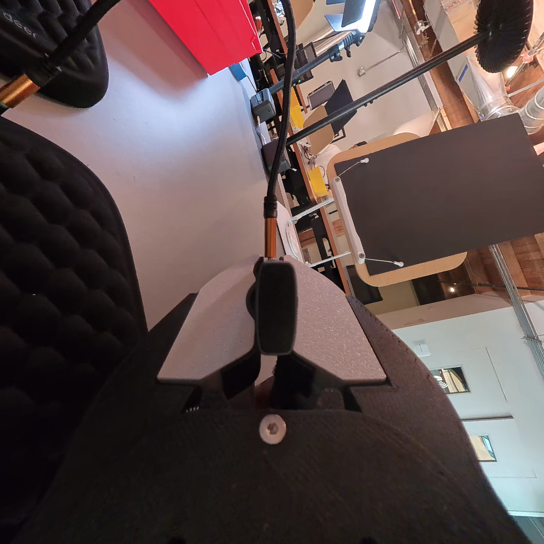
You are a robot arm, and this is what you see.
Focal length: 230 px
The distance from the camera to the black stand near (321, 60) is eight hundred one millimetres.
In this image, the depth of the pale grey desk near (188, 165) is roughly two hundred sixty-eight millimetres.
In camera coordinates, the spot at pixel (318, 222) has a depth of one thousand eight hundred thirty-four millimetres.
